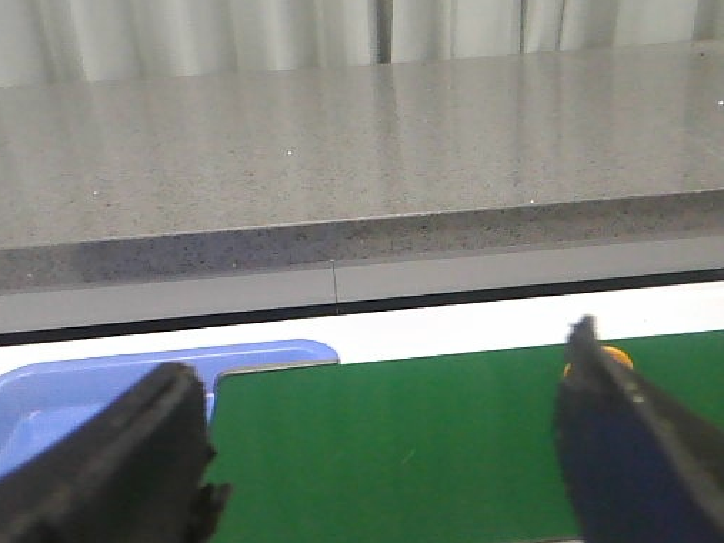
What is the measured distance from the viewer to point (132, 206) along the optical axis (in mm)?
645

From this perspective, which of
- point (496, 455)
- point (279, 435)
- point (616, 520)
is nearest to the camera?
point (616, 520)

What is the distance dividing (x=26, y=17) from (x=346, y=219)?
2.661ft

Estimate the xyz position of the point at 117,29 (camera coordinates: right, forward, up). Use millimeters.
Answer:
(-388, 1125, 385)

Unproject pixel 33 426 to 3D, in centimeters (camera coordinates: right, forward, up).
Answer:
(-23.4, 51.9, -11.0)

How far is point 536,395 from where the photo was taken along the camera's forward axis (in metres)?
0.410

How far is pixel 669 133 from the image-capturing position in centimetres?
73.8

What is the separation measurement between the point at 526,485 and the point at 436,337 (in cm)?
24.4

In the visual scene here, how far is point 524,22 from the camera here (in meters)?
1.152

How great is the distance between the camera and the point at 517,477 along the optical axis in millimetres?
357

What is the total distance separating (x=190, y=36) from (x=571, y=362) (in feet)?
3.629

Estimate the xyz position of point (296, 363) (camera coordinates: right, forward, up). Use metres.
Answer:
(-0.042, 0.455, -0.059)

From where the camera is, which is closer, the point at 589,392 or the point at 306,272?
the point at 589,392

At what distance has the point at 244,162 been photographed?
74.1cm

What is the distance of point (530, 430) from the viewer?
1.263ft

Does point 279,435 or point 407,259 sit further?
point 407,259

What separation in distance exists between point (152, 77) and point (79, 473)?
45.82 inches

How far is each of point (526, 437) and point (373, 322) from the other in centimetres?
25.4

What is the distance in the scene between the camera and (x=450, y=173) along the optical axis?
2.207 ft

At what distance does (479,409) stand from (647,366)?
11.0 cm

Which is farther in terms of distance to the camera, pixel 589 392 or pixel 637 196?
pixel 637 196

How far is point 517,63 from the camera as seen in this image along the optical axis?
1100 mm

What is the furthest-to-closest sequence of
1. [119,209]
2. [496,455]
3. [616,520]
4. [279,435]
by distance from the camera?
[119,209]
[279,435]
[496,455]
[616,520]
